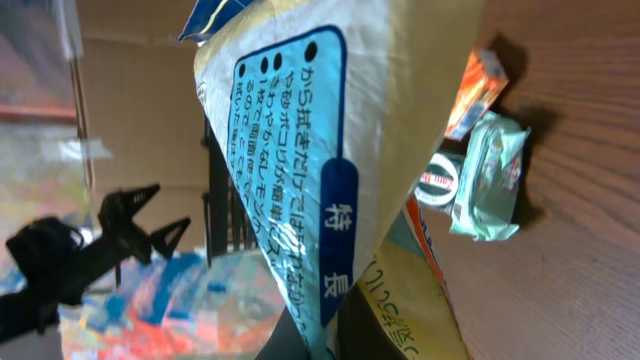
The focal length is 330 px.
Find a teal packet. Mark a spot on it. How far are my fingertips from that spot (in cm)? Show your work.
Where the fingertips would meet: pixel (316, 297), depth ≈ 9.5 cm
Teal packet: pixel (492, 169), depth ≈ 27.4 cm
Forward = object depth − fingertip depth = 27.4 − 9.5 = 17.9 cm
Right of the fingertips ≈ 14.9 cm
Down from the fingertips ≈ -4.2 cm
Total distance = √(forward² + right² + down²) = √(17.9² + 14.9² + (-4.2)²) = 23.7 cm
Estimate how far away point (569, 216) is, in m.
0.241
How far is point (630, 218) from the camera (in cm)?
20.5
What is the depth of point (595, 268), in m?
0.224
